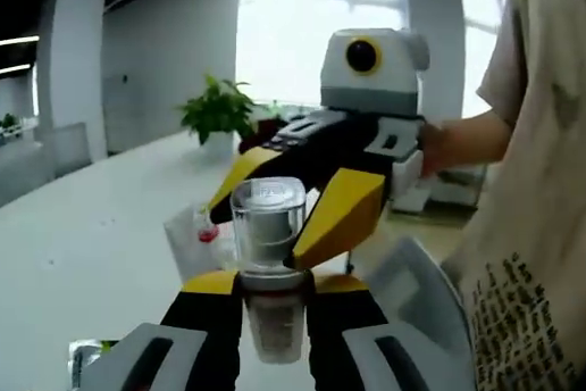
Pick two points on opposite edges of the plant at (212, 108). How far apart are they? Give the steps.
Real size ≈ 31.8 cm
Endpoints: (182, 111), (252, 105)
Apparent size = √((252 − 182)² + (111 − 105)²) = 70 px
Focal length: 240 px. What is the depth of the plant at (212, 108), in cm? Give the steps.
Depth = focal length × real size / apparent size = 240 × 31.8 / 70 = 109.0 cm
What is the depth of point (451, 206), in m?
1.994
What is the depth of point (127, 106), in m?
2.735
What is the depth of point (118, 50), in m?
2.532
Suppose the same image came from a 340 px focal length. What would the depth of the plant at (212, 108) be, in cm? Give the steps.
Depth = focal length × real size / apparent size = 340 × 31.8 / 70 = 154.5 cm
